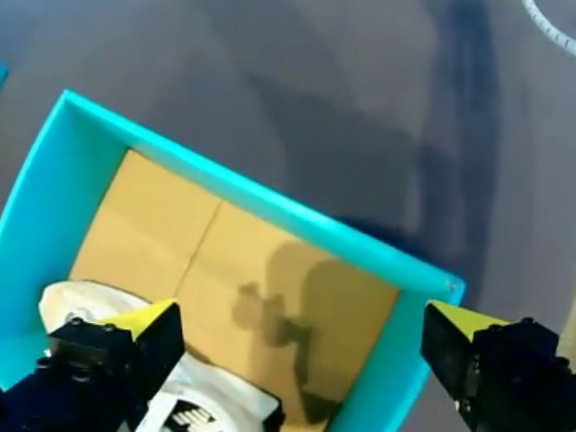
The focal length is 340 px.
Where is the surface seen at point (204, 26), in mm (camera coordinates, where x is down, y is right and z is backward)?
(-265, -123, -416)

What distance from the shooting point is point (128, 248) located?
0.37m

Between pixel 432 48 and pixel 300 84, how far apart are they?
0.619 feet

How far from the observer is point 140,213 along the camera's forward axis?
37.2 cm

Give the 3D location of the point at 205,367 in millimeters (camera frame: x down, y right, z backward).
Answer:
(159, -86, -323)

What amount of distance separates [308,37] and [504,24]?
0.31m

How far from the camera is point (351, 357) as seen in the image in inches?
12.81

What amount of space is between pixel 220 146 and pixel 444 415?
405 millimetres

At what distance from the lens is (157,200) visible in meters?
0.37

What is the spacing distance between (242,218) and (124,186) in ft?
0.52

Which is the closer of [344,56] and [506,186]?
[506,186]

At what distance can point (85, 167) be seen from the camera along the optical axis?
0.33 m

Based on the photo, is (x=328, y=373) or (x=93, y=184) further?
(x=93, y=184)

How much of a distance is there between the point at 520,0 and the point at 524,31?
7.9 centimetres

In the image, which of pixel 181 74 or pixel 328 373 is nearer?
pixel 328 373

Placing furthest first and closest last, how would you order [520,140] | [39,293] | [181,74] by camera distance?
[181,74] > [520,140] > [39,293]

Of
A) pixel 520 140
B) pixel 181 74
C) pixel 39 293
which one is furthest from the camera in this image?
pixel 181 74

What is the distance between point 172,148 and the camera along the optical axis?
0.769 feet

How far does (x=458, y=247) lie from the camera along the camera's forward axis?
0.34m

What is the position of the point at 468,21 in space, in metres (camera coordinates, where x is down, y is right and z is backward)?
(-0.278, 0.264, -0.383)

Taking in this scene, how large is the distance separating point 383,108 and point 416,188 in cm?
10.3

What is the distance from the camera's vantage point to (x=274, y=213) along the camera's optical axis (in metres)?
0.27

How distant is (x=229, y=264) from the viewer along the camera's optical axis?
0.35m
